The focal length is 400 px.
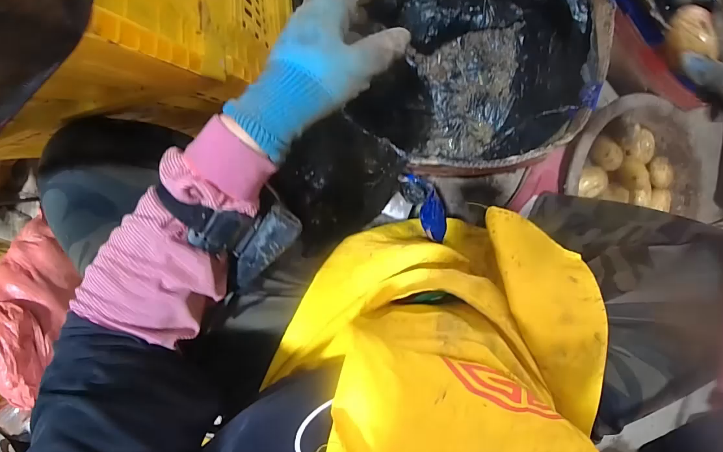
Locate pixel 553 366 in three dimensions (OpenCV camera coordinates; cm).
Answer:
(18.6, 13.5, 33.8)

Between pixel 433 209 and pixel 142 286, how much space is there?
39.8 cm

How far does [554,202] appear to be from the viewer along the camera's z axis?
1.891 ft

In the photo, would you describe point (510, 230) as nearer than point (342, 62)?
No

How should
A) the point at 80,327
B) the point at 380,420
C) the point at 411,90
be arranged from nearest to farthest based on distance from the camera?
the point at 380,420
the point at 80,327
the point at 411,90

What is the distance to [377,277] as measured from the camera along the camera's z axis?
0.399 metres

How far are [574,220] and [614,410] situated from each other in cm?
28.6

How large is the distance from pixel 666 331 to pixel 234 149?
41.8cm

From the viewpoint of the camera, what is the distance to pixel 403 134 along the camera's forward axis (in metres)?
0.630

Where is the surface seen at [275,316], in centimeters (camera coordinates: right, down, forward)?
(-8.0, 8.5, 36.3)

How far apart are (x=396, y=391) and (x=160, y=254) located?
17.5 cm

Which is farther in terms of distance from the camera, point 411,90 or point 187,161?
point 411,90

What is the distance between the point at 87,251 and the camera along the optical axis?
290 millimetres

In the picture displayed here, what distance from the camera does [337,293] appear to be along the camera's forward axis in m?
0.381

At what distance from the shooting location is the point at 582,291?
0.363m

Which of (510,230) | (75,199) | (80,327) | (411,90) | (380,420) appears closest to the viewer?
(380,420)

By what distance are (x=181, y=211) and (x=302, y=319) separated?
165mm

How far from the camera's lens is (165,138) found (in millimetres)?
330

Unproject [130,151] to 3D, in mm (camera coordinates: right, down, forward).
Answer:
(-199, -64, 299)

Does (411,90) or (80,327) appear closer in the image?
(80,327)

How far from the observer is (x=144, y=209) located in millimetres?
253

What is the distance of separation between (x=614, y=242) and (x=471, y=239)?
0.198 meters

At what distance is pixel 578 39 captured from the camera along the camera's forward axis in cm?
47.1
